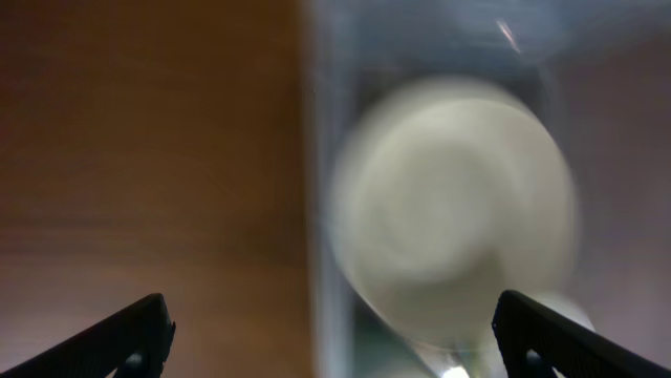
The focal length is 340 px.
**How far is the plate at (x=451, y=210) from me, looking through this camera, in mm?**
317 millimeters

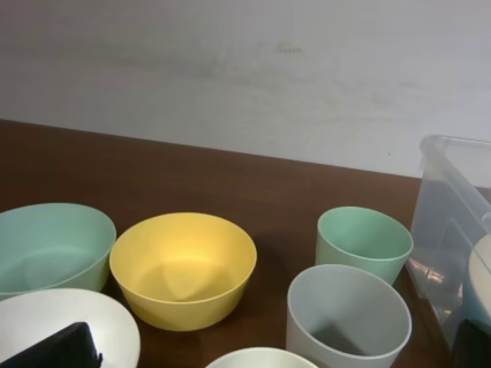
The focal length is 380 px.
**How far is the container at (x=451, y=219) from me, looking through this camera, in mm?**
314 millimeters

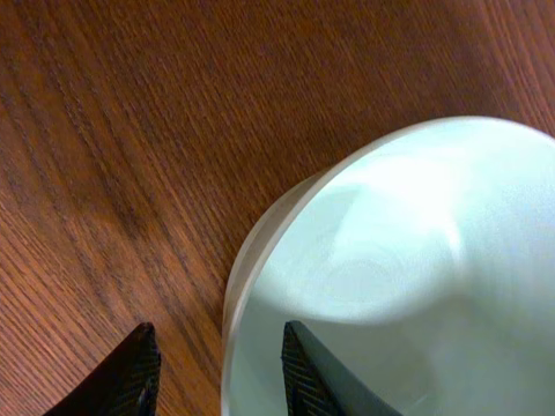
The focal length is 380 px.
**How far is the pale green round bowl at (x=408, y=266) from me, looking through this camera, in mm?**
142 millimeters

